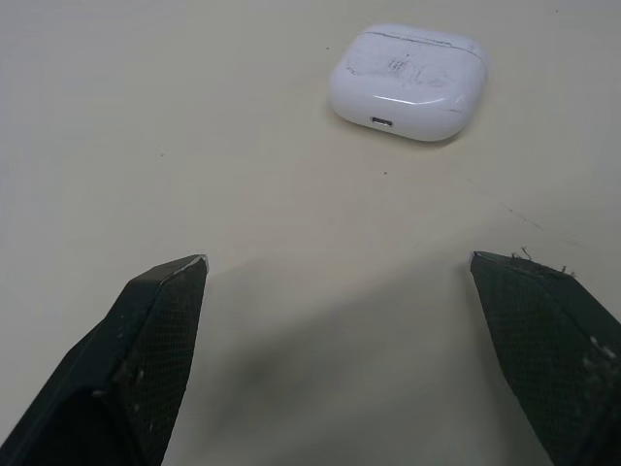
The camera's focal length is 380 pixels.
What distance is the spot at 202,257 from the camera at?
Its depth is about 95 mm.

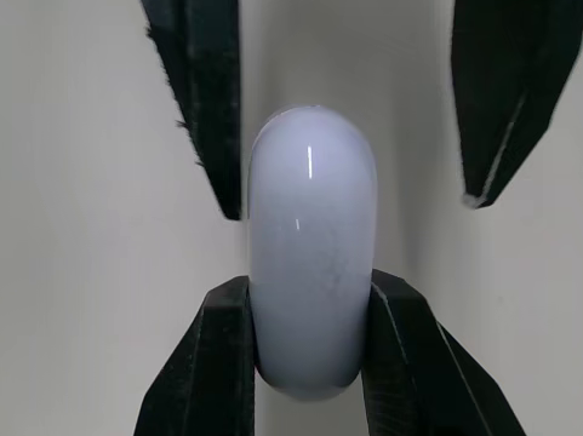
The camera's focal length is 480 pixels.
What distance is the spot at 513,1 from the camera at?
Its depth is about 81 mm.

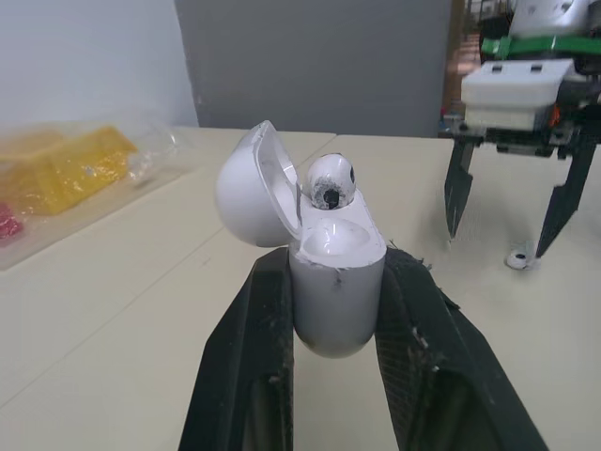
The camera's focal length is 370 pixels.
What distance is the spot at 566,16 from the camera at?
Its depth is about 199 mm.

